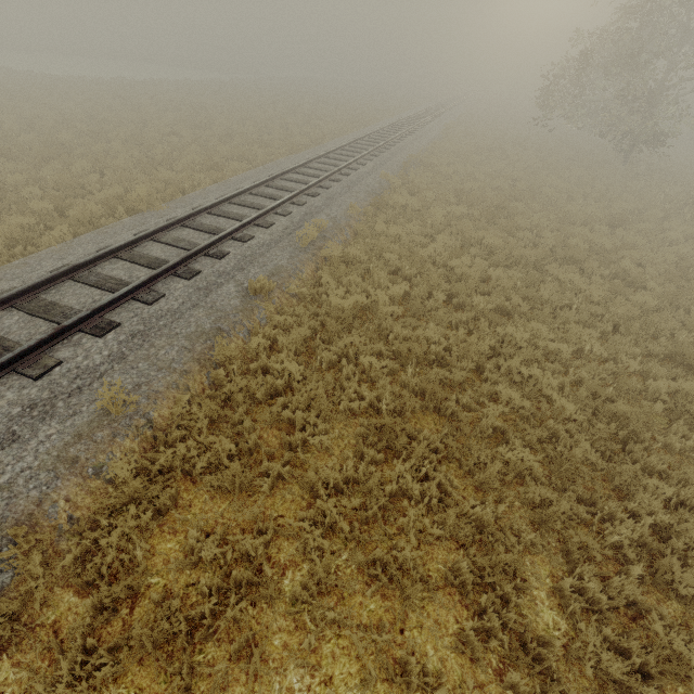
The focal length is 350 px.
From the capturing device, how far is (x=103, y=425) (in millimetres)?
4758

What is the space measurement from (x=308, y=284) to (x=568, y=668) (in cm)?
768

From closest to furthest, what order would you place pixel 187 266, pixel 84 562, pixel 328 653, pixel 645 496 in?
pixel 328 653 < pixel 84 562 < pixel 645 496 < pixel 187 266

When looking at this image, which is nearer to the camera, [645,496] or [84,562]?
[84,562]

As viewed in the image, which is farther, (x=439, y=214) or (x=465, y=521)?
(x=439, y=214)

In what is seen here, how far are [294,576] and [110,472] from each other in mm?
2618

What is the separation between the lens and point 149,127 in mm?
19141

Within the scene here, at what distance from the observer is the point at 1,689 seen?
319 cm

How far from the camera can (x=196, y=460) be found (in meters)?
4.67

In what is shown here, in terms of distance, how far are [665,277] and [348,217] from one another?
10.0 meters

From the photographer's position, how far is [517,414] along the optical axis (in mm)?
6035

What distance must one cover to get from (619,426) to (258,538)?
20.1 ft

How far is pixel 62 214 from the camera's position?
34.6 ft

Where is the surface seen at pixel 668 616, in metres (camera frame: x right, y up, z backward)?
(3.67, -3.08, -3.96)

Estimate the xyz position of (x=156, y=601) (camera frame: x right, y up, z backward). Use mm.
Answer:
(-2008, -2684, -3662)

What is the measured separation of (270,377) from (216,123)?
22810 millimetres

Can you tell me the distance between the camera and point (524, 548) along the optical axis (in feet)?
14.9

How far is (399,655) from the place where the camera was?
3625 millimetres

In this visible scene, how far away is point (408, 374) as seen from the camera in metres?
6.38

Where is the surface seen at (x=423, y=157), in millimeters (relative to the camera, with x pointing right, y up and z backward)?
(4172, 10327, -18938)

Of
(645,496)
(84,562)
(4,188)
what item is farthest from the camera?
(4,188)
